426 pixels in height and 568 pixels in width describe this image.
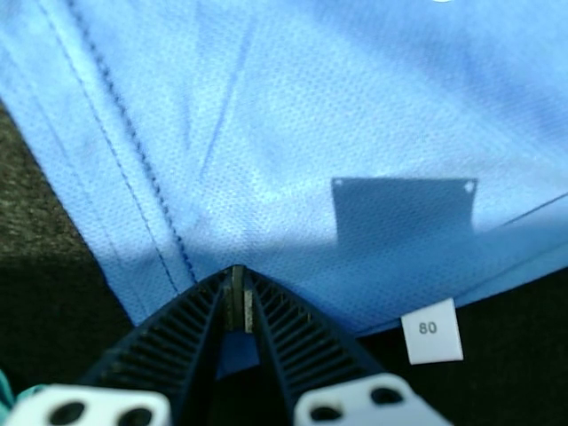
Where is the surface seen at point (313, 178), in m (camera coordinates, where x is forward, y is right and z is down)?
(0.126, 0.012, -0.009)

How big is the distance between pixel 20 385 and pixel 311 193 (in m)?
0.12

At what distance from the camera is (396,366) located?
141 millimetres

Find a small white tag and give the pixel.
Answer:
(428, 331)

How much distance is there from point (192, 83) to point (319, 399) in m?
0.09

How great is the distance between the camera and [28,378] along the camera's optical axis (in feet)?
0.46

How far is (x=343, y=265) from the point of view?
13.0cm

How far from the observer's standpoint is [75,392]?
0.238ft

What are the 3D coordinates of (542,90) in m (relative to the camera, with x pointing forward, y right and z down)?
(0.121, 0.080, -0.035)

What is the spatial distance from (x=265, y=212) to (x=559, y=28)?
102mm

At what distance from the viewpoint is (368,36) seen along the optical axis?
11.9 cm

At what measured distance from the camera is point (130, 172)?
122 mm

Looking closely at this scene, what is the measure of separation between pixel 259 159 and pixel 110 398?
75 millimetres

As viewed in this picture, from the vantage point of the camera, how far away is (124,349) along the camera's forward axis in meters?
0.09

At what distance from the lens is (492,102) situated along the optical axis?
12.2 centimetres
